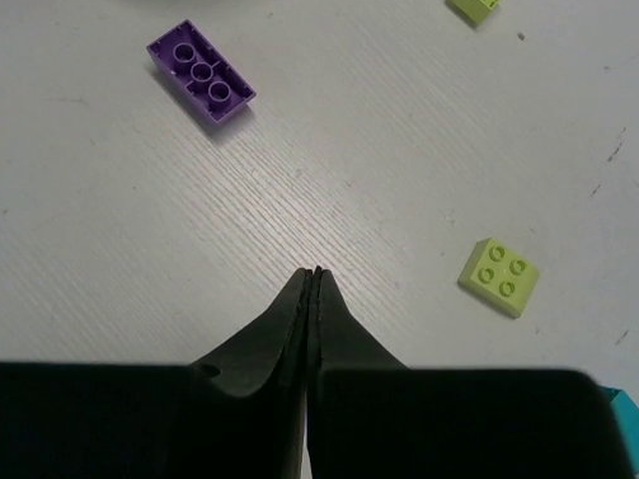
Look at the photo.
1. Starting at the small purple brick at (183, 53) in the picture, which horizontal direction leads away from the lime green brick at (499, 276), right or left?
Left.
2. Suppose the small purple brick at (183, 53) is rotated so it points at the lime green brick at (499, 276). Does it then point right or left in the camera's view?
Right.
